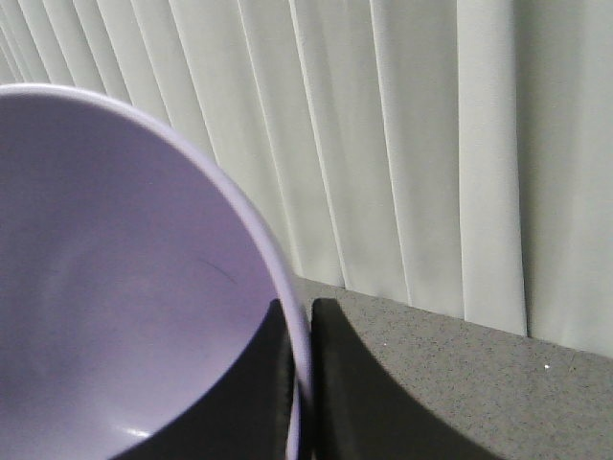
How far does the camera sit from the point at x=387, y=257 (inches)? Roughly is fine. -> 33 in or so.
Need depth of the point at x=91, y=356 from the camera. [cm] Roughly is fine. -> Maybe 17 cm.
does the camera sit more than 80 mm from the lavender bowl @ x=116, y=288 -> yes
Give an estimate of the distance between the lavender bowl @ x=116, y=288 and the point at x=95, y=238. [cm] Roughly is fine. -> About 2 cm, straight-line.
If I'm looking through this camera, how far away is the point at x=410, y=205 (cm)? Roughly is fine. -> 74 cm.
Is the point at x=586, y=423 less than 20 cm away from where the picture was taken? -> no
